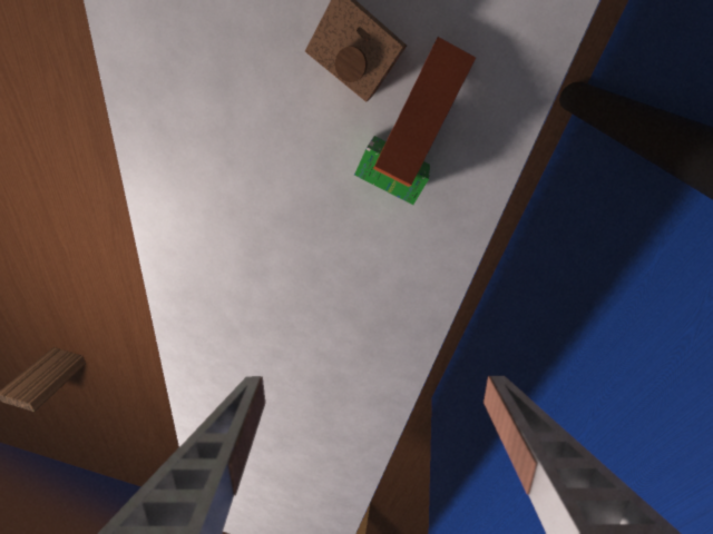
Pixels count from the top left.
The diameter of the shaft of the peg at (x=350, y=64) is 3.4 centimeters.
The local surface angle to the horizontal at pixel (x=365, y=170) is 0 degrees.
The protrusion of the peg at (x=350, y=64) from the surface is 1.1 centimeters.
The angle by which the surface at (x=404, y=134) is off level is 27 degrees.
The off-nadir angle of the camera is 35 degrees.
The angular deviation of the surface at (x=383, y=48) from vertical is 90 degrees.
